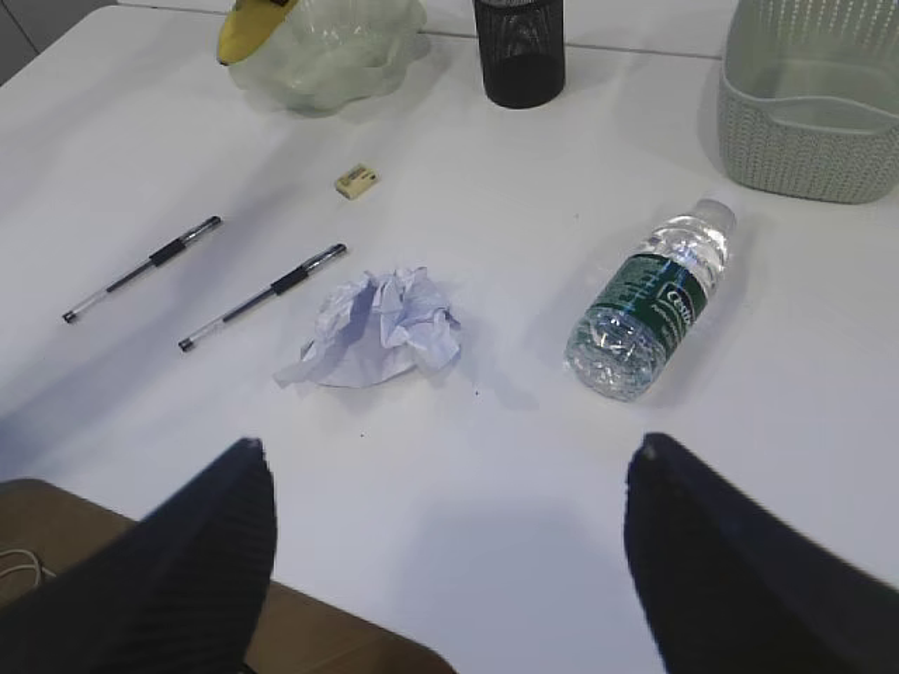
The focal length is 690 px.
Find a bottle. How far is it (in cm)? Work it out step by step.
Location: (628, 333)
Endpoints: (624, 263), (696, 318)
Span in pixels = sqrt((696 - 624)^2 + (318 - 263)^2) = 91 px
Real span ≈ 5.8 cm
Depth = focal length * real span / span in pixels = 690 * 5.8 / 91 = 44.0 cm
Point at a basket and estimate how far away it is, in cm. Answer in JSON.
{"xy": [809, 73], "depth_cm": 62.1}
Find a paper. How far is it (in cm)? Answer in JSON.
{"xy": [382, 326], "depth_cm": 43.4}
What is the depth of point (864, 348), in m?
0.45
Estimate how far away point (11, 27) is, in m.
1.44
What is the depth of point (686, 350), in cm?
46.9
